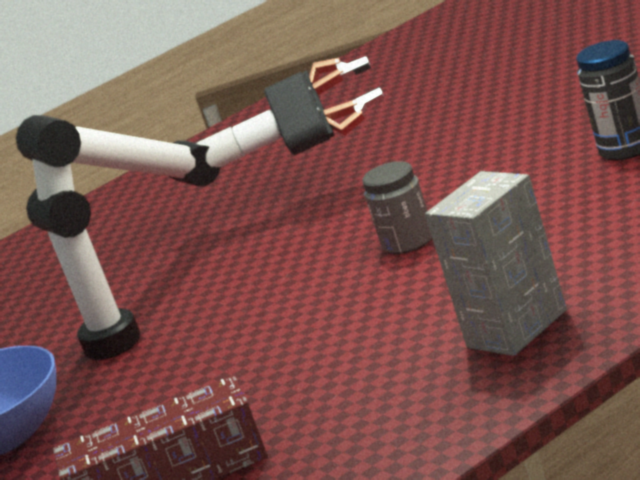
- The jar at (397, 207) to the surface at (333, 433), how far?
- ~0.4 meters
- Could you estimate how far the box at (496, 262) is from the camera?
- ~1.7 meters
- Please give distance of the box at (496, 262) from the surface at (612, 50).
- ~0.5 meters
